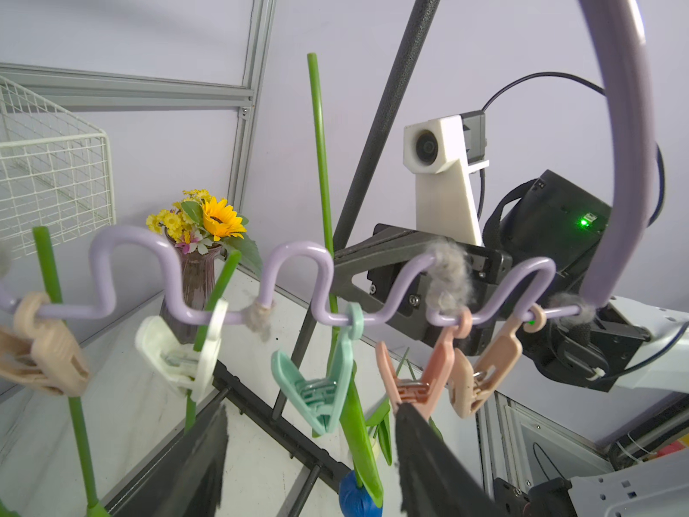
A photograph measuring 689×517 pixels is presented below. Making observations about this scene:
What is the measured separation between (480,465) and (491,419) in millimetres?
116

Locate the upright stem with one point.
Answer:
[321, 169]

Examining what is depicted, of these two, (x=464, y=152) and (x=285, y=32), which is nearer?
(x=464, y=152)

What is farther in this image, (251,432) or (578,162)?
(578,162)

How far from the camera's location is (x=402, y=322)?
0.194m

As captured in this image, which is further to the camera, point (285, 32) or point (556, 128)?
point (285, 32)

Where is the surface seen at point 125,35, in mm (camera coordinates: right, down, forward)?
(-285, -272, 345)

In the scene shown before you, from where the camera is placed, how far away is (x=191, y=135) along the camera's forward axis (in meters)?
0.526

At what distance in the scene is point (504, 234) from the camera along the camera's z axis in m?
0.252

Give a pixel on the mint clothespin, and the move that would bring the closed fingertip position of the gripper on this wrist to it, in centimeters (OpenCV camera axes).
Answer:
(321, 384), offset (-0.1, 0.4, 3.6)

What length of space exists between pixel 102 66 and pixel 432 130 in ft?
1.369

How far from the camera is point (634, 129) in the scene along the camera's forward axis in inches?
3.19

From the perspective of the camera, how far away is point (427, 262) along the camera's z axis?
0.586ft

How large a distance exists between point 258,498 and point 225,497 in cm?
4.6

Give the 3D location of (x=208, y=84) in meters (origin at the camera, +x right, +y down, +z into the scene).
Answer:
(-0.250, -0.298, 0.503)

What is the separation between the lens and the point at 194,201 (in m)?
0.394

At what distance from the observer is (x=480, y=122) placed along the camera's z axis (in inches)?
7.87

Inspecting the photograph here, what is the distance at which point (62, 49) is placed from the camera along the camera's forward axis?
289mm

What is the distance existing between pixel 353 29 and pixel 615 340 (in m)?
0.565
